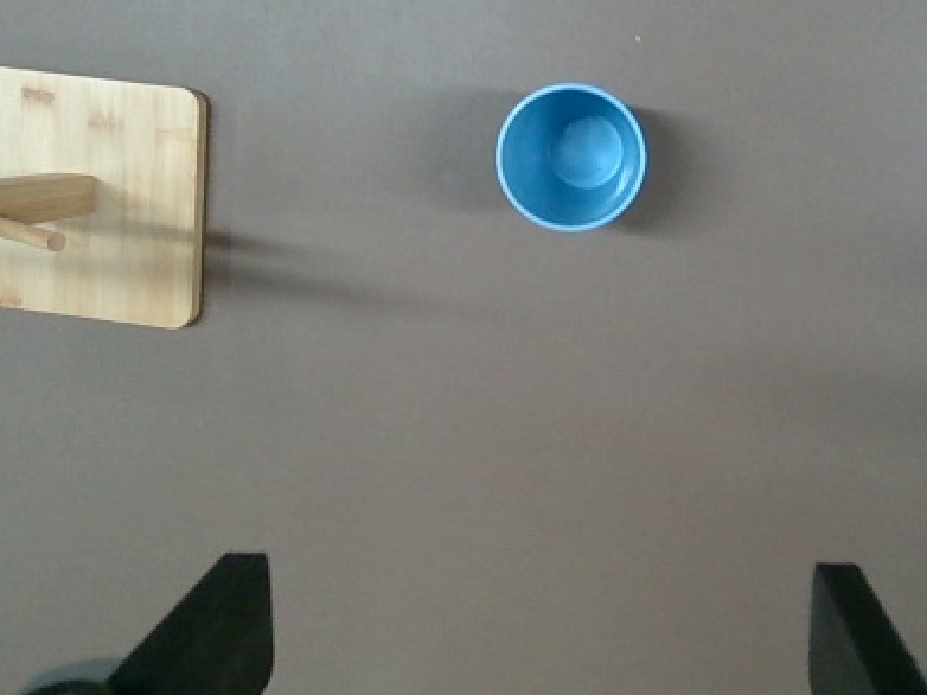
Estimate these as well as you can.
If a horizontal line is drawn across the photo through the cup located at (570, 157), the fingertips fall below it.
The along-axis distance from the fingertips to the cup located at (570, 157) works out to 17.2 inches.
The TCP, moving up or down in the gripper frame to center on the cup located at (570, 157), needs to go 3.7 inches up.
